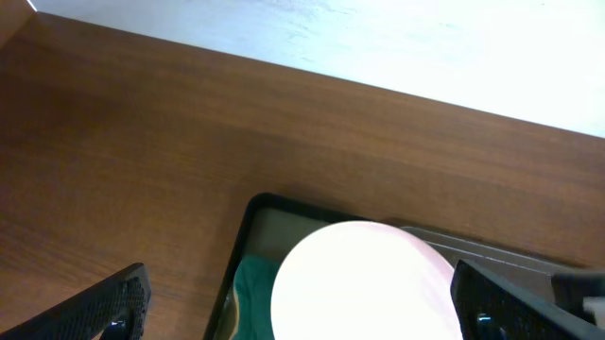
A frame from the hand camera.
Say whether the spot at pixel (x=320, y=81) is located less than 80 centimetres from the camera that shot this.
Yep
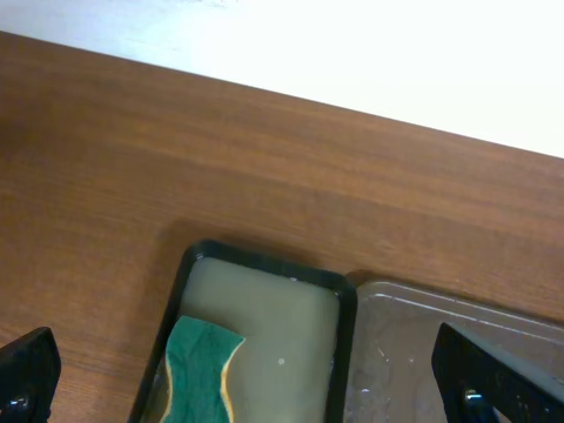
Say whether the spot at pixel (x=273, y=244) is located less than 70 centimetres from the camera that shot this.
Yep
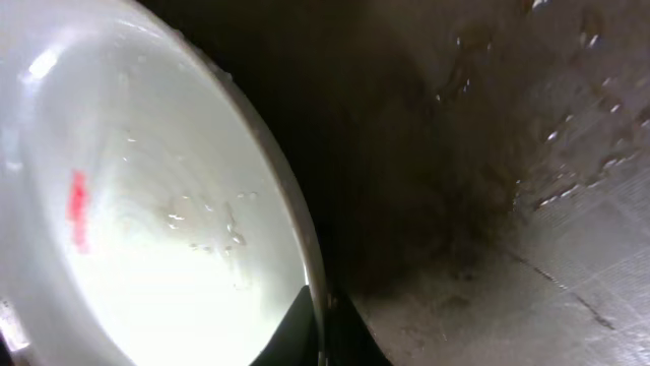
Say whether the spot at pixel (x=632, y=131) is located less than 15 centimetres from the camera that shot this.
Yep
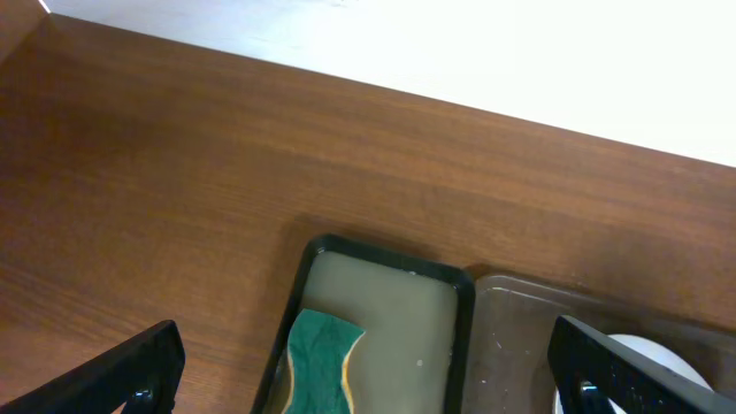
Say whether the spot at pixel (x=634, y=232) is located less than 70 centimetres from the camera that shot this.
Yep
